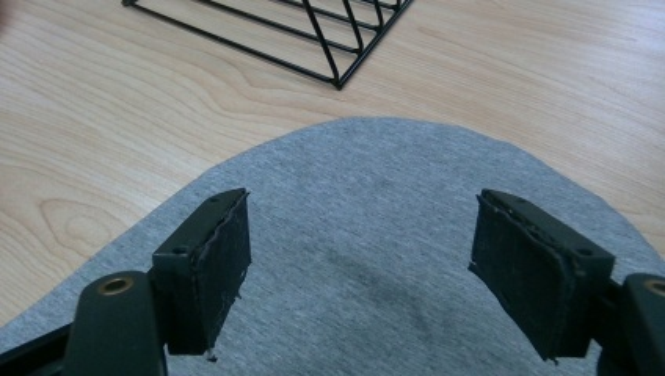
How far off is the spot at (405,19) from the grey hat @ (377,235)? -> 17.9 cm
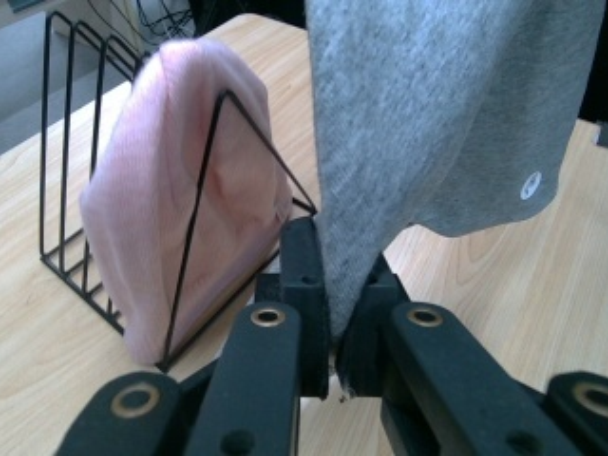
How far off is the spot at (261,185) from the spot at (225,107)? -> 8.3 cm
